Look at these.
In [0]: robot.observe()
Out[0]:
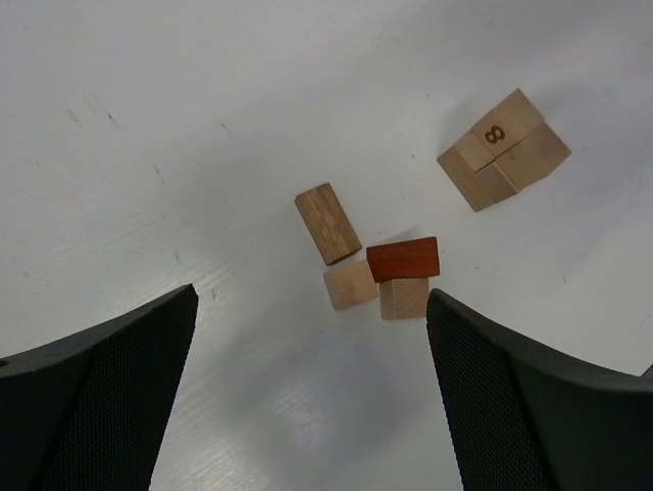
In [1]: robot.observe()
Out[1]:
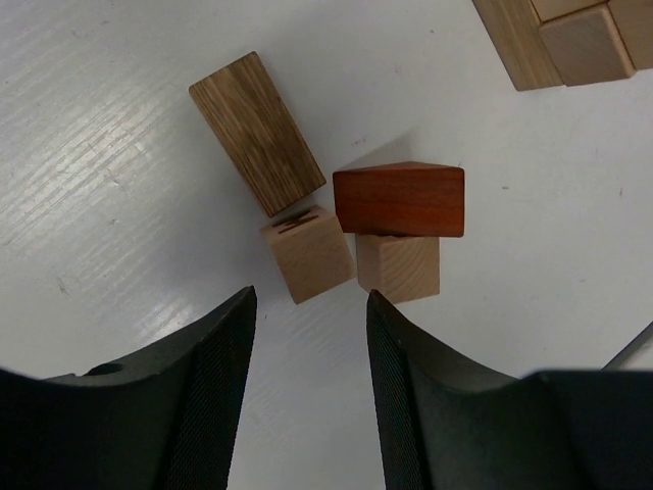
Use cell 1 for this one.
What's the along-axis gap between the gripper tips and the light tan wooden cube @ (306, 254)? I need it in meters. 0.021
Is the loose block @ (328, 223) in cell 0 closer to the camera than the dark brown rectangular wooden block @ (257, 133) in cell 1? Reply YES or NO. NO
